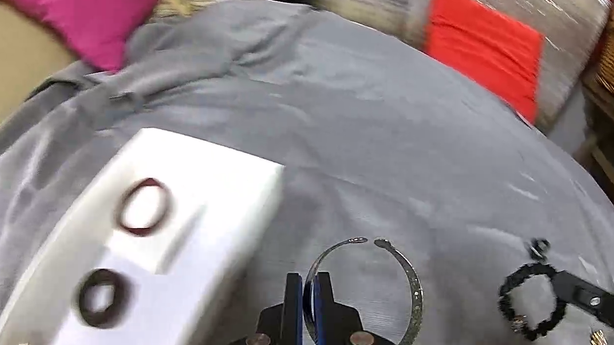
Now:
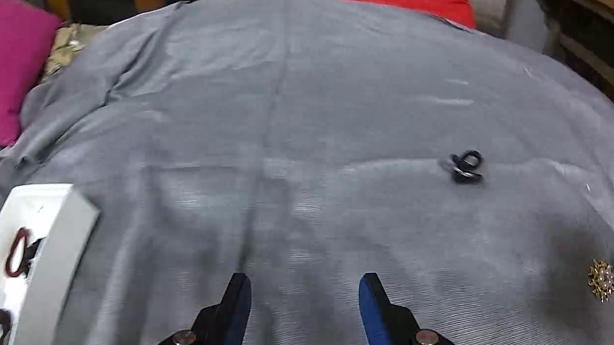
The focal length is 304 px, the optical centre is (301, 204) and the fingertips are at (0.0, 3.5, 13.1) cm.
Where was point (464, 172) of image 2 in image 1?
[537, 252]
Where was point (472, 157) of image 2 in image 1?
[543, 243]
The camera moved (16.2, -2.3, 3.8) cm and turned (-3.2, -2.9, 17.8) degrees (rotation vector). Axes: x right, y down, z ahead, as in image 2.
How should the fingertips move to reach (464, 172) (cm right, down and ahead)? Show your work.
Match in image 1: (537, 252)
Lens distortion: too large to triangulate
Estimated depth: about 23.7 cm
Right of the camera: about 14.3 cm
Down from the camera: about -2.8 cm
Offset = (right, down, depth) - fingertips = (14.3, -2.8, 23.7) - (0.0, 3.5, 13.1) = (14.3, -6.3, 10.6) cm
Between the fingers? no
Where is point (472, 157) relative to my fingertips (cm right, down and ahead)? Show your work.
Match in image 1: (543, 243)
Lens distortion: too large to triangulate
Estimated depth: about 24.5 cm
Right of the camera: about 15.7 cm
Down from the camera: about -4.3 cm
Offset = (right, down, depth) - fingertips = (15.7, -4.3, 24.5) - (0.0, 3.5, 13.1) = (15.7, -7.8, 11.4) cm
Between the fingers? no
